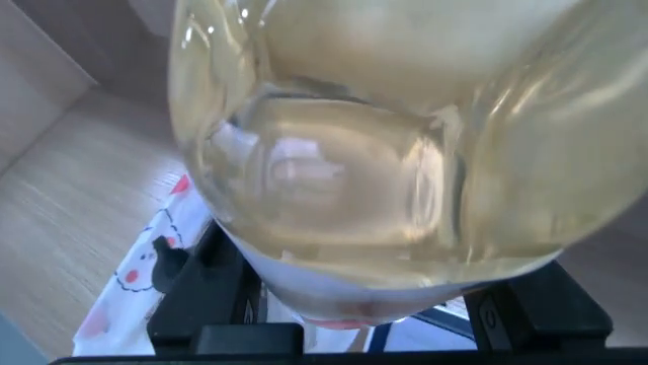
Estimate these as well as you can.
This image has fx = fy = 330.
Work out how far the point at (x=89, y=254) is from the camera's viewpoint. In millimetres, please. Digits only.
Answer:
395
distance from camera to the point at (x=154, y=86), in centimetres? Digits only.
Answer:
55.7
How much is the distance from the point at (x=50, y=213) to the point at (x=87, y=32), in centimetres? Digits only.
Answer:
29.6
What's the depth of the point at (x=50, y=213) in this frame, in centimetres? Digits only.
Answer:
44.3
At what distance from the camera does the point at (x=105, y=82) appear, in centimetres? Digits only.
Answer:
58.0
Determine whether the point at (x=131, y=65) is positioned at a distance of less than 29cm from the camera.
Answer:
Nope.
